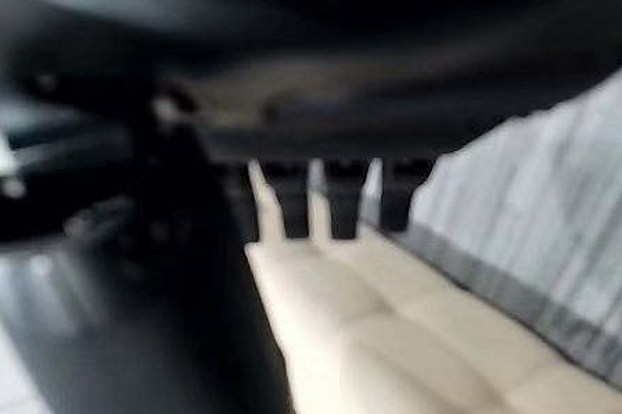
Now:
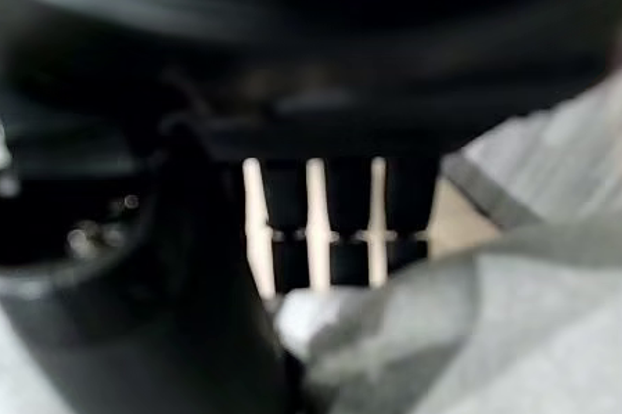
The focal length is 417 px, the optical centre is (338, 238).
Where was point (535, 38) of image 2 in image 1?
on the gripper
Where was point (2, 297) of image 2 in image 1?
on the gripper
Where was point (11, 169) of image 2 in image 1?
on the gripper
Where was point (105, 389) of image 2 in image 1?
on the gripper
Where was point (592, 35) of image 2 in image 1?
on the gripper
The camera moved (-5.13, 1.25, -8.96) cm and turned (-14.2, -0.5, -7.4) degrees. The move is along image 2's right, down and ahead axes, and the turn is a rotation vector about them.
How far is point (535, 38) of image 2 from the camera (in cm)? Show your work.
In image 1: it moves with the camera, so can't triangulate
Estimated depth: about 5.2 cm
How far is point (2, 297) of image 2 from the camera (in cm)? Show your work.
In image 1: it moves with the camera, so can't triangulate
Estimated depth: about 5.2 cm
